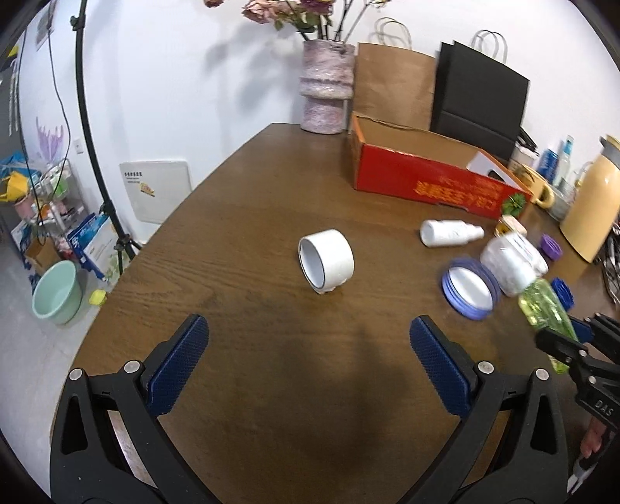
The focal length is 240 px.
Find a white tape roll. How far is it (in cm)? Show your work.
Position in the image: (328, 260)
Edges: (318, 232), (335, 288)
Apparent size = sqrt((335 - 318)^2 + (288 - 232)^2) = 59 px
Real size: about 4.4 cm
Depth = focal length * real size / apparent size = 240 * 4.4 / 59 = 17.9 cm
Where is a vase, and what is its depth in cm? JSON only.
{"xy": [328, 89], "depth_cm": 44.8}
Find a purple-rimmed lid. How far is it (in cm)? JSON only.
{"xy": [469, 289], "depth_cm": 19.8}
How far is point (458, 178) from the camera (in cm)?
28.3
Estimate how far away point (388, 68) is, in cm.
44.0
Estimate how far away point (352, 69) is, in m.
0.443
